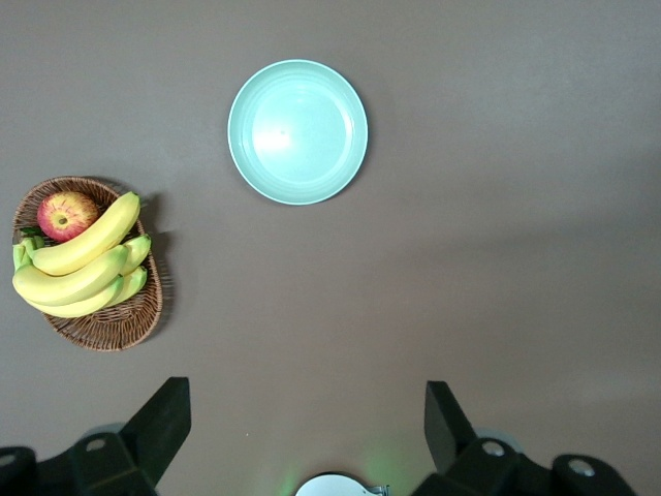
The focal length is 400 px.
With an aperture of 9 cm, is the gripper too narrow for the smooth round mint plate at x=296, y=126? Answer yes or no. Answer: yes
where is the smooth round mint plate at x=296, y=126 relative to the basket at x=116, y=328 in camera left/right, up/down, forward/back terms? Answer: right by 30.2 cm, up by 30.6 cm, back by 6.9 cm
